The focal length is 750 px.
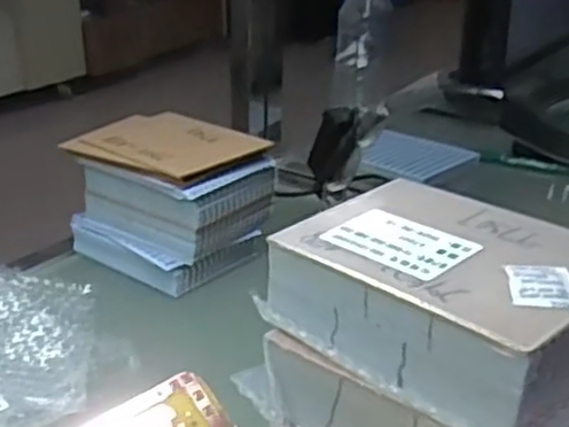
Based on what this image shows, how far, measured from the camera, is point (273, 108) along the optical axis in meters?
0.975

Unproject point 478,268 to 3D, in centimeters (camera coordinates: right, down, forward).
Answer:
(9.4, 2.9, 39.0)

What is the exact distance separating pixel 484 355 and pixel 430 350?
28 millimetres

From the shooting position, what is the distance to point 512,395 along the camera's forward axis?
13.31 inches

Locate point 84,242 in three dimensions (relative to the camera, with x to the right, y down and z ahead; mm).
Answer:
(-203, 29, 746)

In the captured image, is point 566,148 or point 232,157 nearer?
point 566,148

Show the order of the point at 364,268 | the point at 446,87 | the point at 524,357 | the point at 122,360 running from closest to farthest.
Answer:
the point at 524,357, the point at 364,268, the point at 122,360, the point at 446,87

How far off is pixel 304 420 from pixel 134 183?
33.3 cm

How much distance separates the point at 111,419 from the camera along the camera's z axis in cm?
22.9

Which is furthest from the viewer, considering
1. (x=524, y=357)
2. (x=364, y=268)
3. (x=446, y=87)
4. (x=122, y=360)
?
(x=446, y=87)

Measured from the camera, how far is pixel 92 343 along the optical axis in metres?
0.589

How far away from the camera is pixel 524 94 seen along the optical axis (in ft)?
2.075

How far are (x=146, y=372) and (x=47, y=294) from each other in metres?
0.109

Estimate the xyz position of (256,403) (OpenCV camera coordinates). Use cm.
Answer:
(-1.7, 11.2, 43.8)

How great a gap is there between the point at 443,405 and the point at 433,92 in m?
0.383

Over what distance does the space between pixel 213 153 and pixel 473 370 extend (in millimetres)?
391

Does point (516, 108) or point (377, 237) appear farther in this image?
point (516, 108)

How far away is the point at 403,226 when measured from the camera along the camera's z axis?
432mm

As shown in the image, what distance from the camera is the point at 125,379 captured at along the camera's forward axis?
565 mm

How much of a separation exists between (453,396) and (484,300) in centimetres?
4.7

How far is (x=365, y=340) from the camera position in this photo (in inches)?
15.34

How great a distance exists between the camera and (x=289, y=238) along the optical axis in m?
0.417
